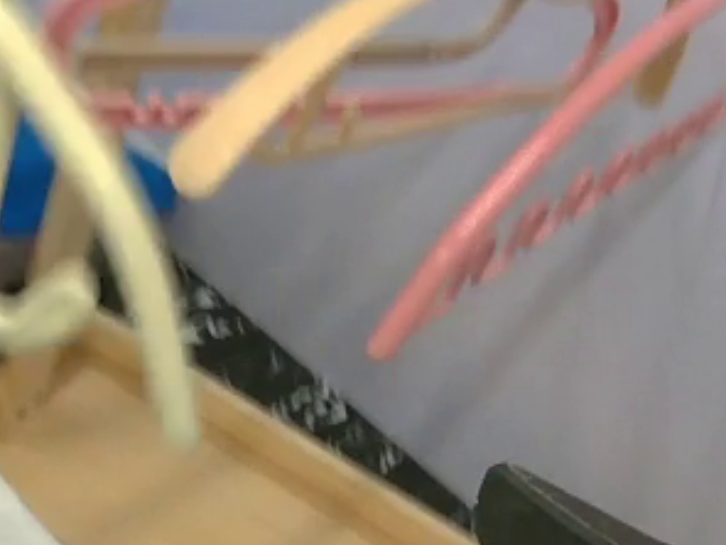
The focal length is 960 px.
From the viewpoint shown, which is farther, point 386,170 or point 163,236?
point 163,236

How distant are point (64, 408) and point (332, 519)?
0.776ft

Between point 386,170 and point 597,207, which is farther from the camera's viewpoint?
point 386,170

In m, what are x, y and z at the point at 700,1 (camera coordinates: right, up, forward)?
(0.133, 0.108, 0.422)

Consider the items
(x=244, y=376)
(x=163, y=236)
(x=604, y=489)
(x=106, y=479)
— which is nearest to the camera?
(x=106, y=479)

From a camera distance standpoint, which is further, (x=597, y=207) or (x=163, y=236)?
(x=163, y=236)

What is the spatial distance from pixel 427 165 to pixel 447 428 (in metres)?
0.235

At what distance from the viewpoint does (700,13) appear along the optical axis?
41.9 cm

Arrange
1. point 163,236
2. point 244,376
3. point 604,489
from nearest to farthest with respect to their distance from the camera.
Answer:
point 604,489
point 244,376
point 163,236

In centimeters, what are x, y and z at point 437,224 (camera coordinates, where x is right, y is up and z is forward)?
(5.9, 3.9, 82.7)

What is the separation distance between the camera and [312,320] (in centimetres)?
92.5

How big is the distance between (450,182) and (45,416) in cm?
37.8

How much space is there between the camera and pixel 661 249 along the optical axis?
739 millimetres

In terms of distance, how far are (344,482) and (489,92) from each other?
0.321m

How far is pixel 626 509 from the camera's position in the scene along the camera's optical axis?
0.807 metres

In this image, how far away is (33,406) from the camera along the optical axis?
0.716 metres

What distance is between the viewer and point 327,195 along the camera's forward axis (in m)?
0.877

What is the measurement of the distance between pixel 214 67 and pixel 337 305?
1.388 feet

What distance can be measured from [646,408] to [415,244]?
22.6cm

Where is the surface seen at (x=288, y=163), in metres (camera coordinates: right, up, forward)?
(-0.070, 0.099, 0.889)

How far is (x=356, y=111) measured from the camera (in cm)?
51.3

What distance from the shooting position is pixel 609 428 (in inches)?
31.33

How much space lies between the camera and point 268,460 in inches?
30.78
